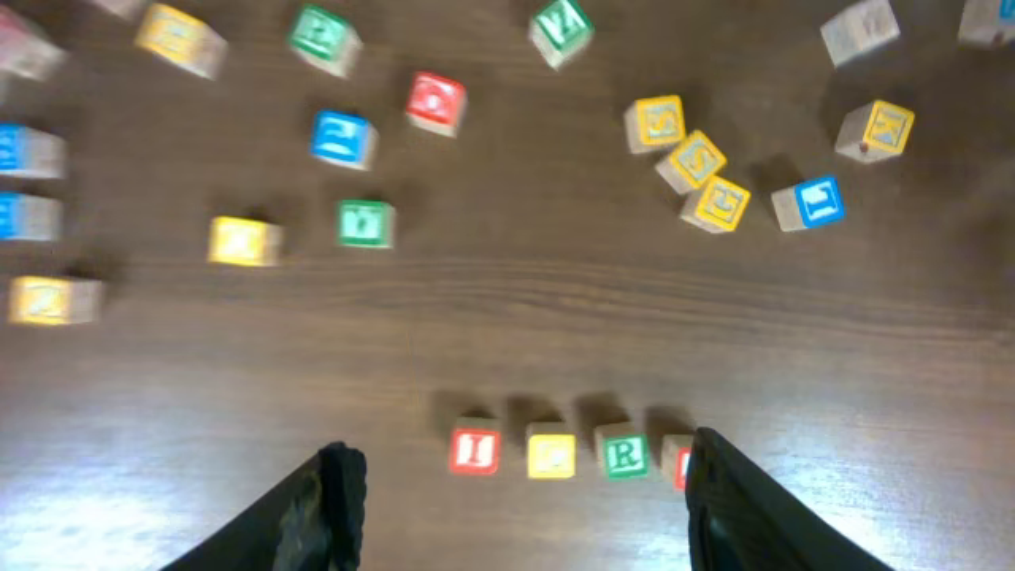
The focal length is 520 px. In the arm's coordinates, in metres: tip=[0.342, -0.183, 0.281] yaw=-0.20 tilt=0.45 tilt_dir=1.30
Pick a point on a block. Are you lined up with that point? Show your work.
Block: at (876, 129)
Going straight down, the gripper lands at: (492, 328)
Gap right in the picture: about 0.268 m
Gap up in the picture: about 0.145 m
Picture right, in the arm's axes = (cos(yaw), sin(yaw)) = (cos(-0.20), sin(-0.20)) = (0.980, -0.199)
Picture up, in the arm's axes = (-sin(yaw), cos(yaw)) = (0.199, 0.980)
Move = gap right * picture right + gap up * picture up = 0.268 * (0.980, -0.199) + 0.145 * (0.199, 0.980) = (0.291, 0.089) m
New position = tip + move = (0.342, -0.183) + (0.291, 0.089) = (0.633, -0.094) m
Distance to move = sqrt(0.291^2 + 0.089^2) = 0.304 m
Lined up (within 0.02 m)? 0.304 >= 0.02, so no
